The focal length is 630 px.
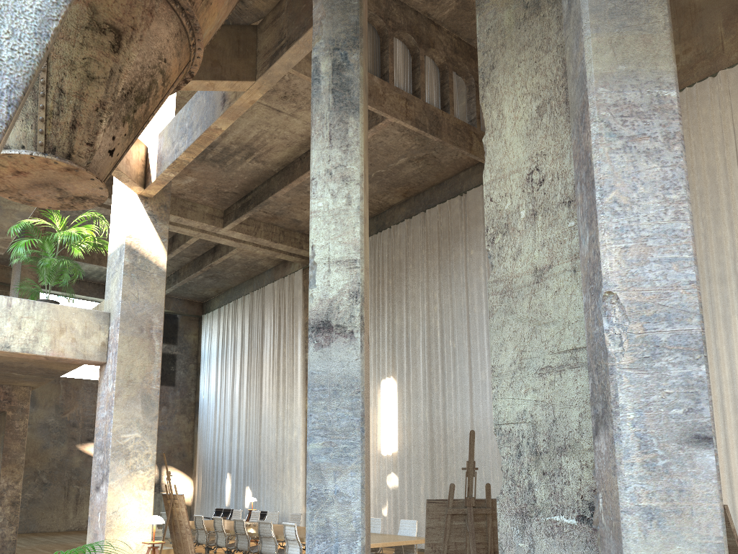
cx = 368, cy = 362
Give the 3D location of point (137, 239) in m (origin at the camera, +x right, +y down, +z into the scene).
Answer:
(-3.23, -1.71, 8.84)

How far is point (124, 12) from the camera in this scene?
3997 mm

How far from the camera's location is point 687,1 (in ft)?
38.9

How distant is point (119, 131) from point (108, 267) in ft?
17.4

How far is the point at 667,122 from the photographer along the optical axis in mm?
2294

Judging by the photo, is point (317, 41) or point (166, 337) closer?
point (317, 41)

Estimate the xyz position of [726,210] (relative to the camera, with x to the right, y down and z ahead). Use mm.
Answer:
(6072, -2572, 10747)

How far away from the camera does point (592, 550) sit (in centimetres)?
296

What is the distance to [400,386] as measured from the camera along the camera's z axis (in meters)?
16.6

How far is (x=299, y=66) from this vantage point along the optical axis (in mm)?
11193

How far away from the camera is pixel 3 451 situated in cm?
1380

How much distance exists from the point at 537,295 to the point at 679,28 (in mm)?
11501

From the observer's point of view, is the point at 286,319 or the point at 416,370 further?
the point at 286,319

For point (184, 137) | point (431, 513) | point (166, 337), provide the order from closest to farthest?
point (431, 513) < point (184, 137) < point (166, 337)

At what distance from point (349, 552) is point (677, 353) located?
200cm

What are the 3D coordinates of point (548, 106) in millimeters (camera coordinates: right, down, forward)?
(979, -1399, 3461)

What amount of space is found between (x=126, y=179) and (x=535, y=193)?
671 cm

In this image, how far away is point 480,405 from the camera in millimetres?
14435

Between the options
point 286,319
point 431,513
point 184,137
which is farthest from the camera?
point 286,319

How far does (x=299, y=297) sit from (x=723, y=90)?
1335cm

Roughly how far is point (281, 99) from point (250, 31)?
669 cm

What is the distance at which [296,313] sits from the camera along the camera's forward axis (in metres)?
21.0

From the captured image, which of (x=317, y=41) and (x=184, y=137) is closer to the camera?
(x=317, y=41)
